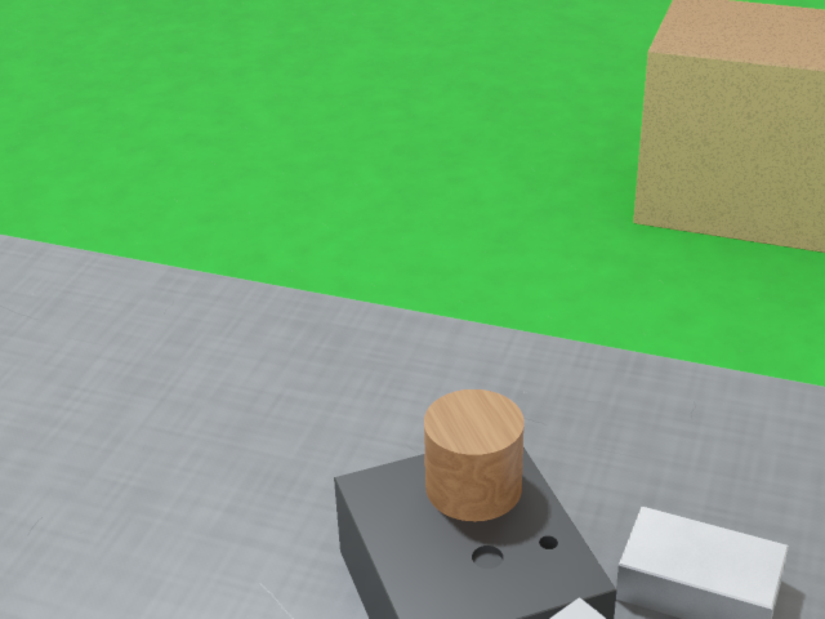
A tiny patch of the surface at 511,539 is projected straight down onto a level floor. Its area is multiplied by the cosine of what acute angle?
0°.
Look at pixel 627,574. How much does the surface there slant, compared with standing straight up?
1°.
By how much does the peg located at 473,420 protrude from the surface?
4.0 cm.
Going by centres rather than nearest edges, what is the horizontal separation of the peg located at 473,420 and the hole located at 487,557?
4.4 cm.
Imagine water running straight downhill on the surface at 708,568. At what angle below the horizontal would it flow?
0°.
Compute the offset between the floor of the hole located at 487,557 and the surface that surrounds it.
0.4 cm.
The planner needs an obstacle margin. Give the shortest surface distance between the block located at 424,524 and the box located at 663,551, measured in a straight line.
2.0 cm.
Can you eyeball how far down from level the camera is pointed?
36°.
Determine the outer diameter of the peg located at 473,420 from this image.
4.4 cm.
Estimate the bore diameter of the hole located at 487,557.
1.4 cm.
